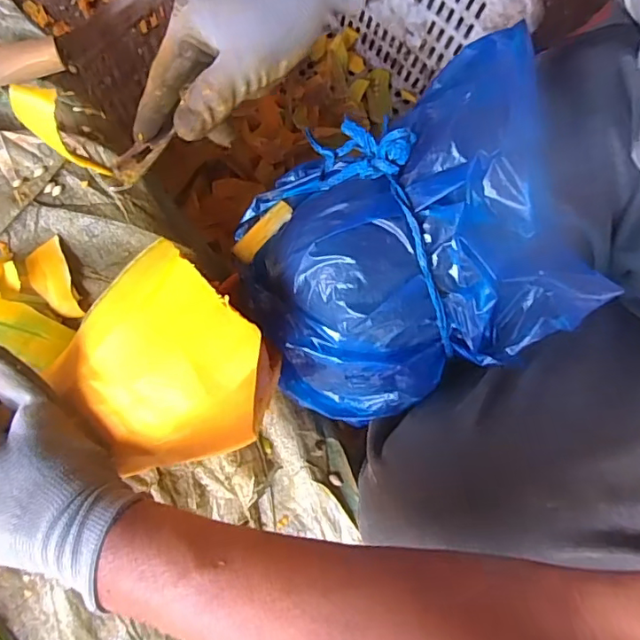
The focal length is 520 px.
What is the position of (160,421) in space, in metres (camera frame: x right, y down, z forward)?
(-0.095, 0.059, 0.306)

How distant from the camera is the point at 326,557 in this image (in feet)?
0.841

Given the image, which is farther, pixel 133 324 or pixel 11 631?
pixel 11 631

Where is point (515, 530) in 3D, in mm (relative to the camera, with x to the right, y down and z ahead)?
(101, 109, 307)

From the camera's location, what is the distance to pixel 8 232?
16.46 inches

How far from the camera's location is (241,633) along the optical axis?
0.238 metres

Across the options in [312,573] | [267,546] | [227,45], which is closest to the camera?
[312,573]

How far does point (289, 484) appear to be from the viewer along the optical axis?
42.7 cm

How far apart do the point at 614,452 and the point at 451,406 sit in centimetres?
8.7

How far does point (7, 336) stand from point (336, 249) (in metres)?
0.279

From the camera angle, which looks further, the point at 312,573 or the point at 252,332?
the point at 252,332

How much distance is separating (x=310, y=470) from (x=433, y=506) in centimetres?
13.1

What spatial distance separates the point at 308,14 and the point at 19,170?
295 millimetres

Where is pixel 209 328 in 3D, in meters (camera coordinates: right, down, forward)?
(-0.066, 0.004, 0.301)

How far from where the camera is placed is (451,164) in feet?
1.029

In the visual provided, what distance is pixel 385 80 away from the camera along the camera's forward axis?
842mm

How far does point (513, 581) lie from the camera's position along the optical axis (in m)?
0.231

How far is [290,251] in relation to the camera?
0.337 meters

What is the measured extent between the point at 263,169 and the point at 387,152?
0.447 m

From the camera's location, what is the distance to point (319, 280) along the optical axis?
0.320 m

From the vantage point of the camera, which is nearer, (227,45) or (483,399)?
(227,45)

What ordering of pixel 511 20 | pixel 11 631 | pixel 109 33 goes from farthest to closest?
pixel 511 20 → pixel 109 33 → pixel 11 631

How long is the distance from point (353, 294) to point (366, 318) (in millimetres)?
16
